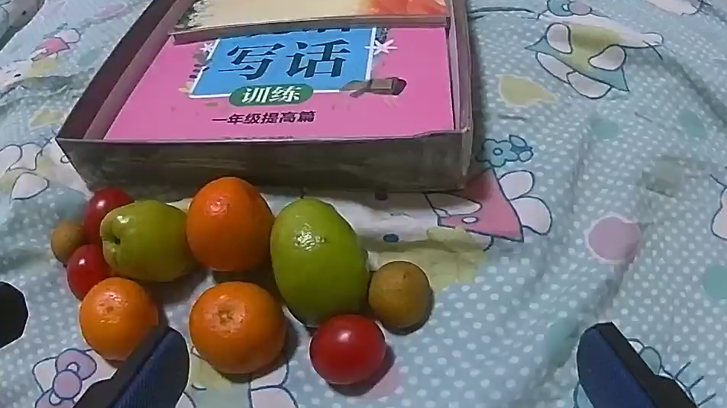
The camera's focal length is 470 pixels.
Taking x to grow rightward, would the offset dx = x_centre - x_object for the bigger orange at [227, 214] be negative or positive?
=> Positive
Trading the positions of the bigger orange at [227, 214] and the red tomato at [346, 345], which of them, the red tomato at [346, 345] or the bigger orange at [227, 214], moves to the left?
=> The red tomato
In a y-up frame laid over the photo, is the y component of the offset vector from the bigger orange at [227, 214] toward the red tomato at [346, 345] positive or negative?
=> Negative
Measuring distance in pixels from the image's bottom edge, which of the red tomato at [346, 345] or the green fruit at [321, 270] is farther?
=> The green fruit
